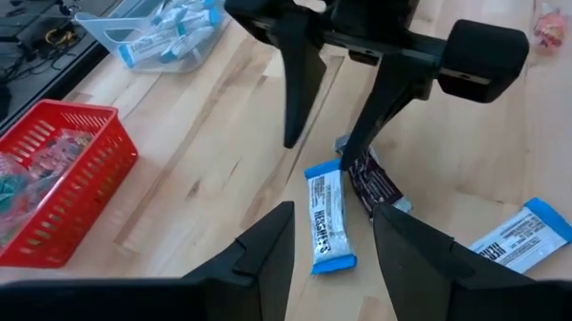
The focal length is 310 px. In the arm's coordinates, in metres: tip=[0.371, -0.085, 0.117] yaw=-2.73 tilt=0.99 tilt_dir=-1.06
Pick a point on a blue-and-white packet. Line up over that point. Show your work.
Blue-and-white packet: at (326, 220)
Spot straight below the gripper: (350, 296)
Error right in the picture ≈ -0.012 m
Error up in the picture ≈ 0.048 m
Picture right, in the arm's axes = (cos(yaw), sin(yaw)) = (cos(-2.73), sin(-2.73)) = (-0.916, -0.400)
Picture up, in the arm's axes = (-sin(yaw), cos(yaw)) = (0.400, -0.916)
Move = error right · picture right + error up · picture up = -0.012 · (-0.916, -0.400) + 0.048 · (0.400, -0.916) = (0.030, -0.039) m
Goal = tip + move = (0.371, -0.085) + (0.030, -0.039) = (0.401, -0.124) m
Distance to move = √(0.030² + (-0.039)²) = 0.049 m
Lined up to begin with (within 0.02 m)? 0.049 ≥ 0.02, so no
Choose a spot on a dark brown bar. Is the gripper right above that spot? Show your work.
Dark brown bar: at (377, 189)
Spot straight below the gripper: (350, 296)
Error right in the picture ≈ 0.027 m
Error up in the picture ≈ 0.070 m
Picture right, in the arm's axes = (cos(yaw), sin(yaw)) = (cos(-2.73), sin(-2.73)) = (-0.916, -0.400)
Picture up, in the arm's axes = (-sin(yaw), cos(yaw)) = (0.400, -0.916)
Move = error right · picture right + error up · picture up = 0.027 · (-0.916, -0.400) + 0.070 · (0.400, -0.916) = (0.003, -0.075) m
Goal = tip + move = (0.371, -0.085) + (0.003, -0.075) = (0.374, -0.160) m
Distance to move = √(0.003² + (-0.075)²) = 0.075 m
Lined up (within 0.02 m)? 0.075 ≥ 0.02, so no
